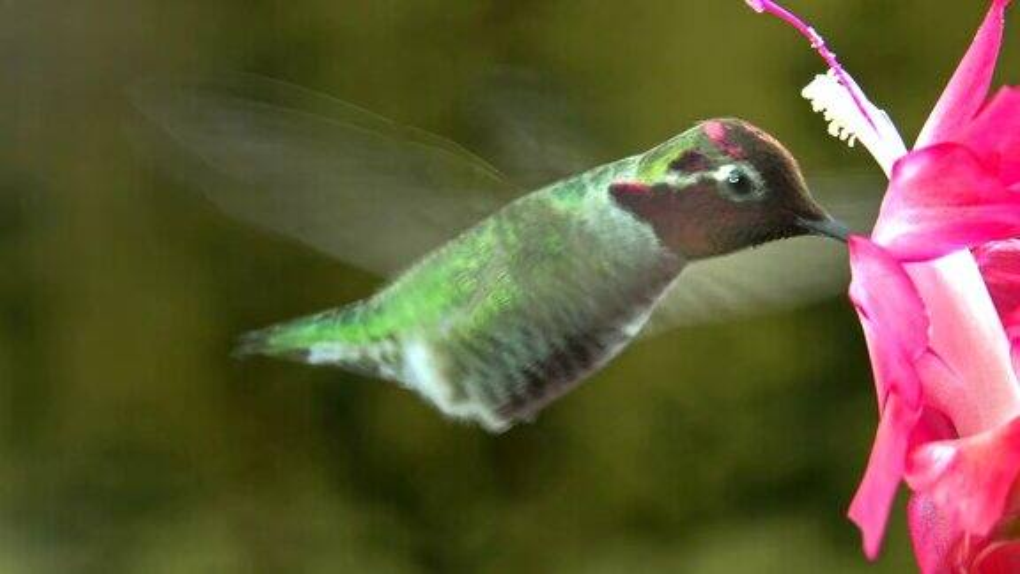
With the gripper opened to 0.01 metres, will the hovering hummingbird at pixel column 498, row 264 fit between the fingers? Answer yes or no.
No.
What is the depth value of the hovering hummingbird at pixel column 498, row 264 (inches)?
Approximately 13.2 inches.
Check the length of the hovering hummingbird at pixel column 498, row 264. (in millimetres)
Approximately 90 millimetres.
